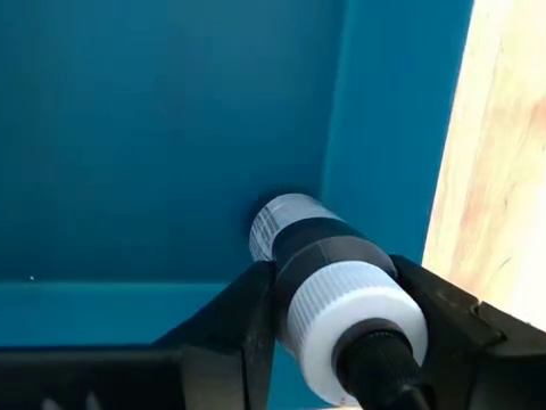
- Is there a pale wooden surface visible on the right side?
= Yes, there is
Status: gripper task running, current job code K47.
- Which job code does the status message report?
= K47
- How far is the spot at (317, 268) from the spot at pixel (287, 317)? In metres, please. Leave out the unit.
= 0.013
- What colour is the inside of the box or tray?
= Blue
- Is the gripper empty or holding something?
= Holding
